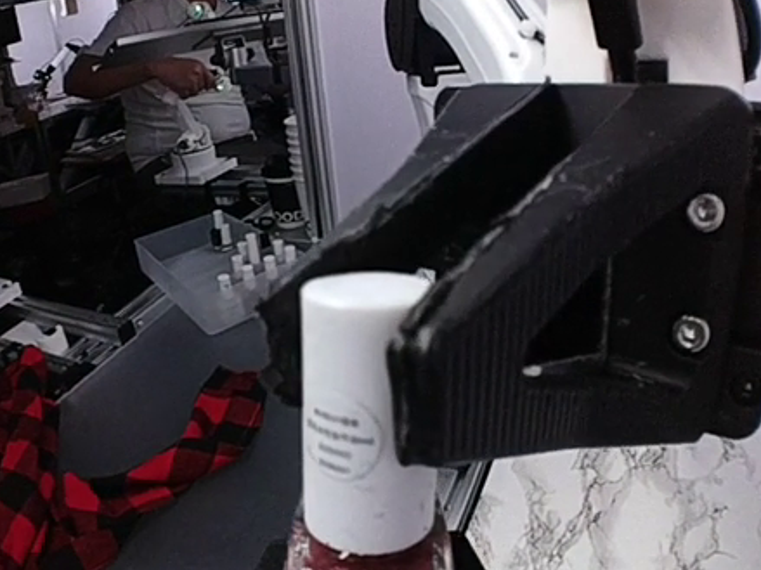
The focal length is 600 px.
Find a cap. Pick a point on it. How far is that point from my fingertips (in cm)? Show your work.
Where the fingertips would meet: at (365, 562), depth ~ 9.4 cm
Cap: at (361, 413), depth ~ 6.1 cm
Ahead = object depth - fingertip depth = 6.1 - 9.4 = -3.3 cm
Right of the fingertips ~ -0.1 cm
Down from the fingertips ~ -3.6 cm
Total distance = sqrt(ahead**2 + right**2 + down**2) = sqrt((-3.3)**2 + (-0.1)**2 + (-3.6)**2) = 4.9 cm
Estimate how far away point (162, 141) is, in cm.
140.5
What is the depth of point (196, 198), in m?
1.312
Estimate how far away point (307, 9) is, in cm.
72.6
